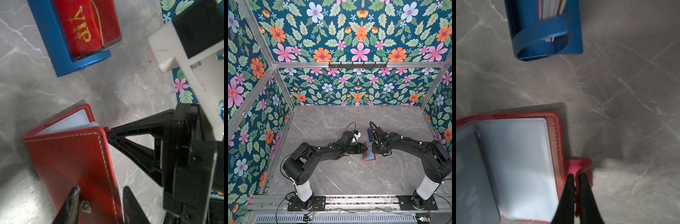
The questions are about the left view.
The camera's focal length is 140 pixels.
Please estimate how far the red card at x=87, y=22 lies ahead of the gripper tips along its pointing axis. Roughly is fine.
4 inches from the fingertips.
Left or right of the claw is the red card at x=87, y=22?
Going by the photo, left.
